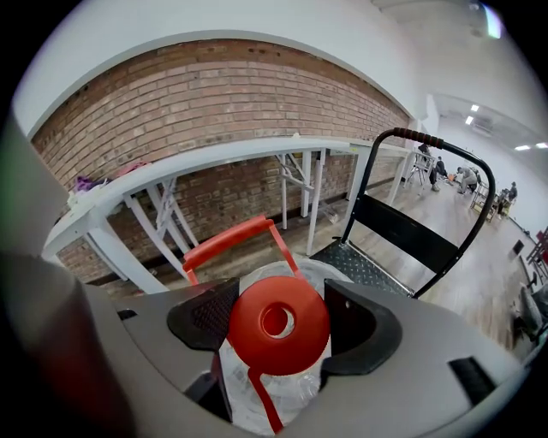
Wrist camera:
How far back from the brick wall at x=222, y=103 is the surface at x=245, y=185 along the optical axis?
34.5 cm
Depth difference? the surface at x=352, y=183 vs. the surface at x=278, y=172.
43.9 cm
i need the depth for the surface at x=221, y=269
86.2 cm
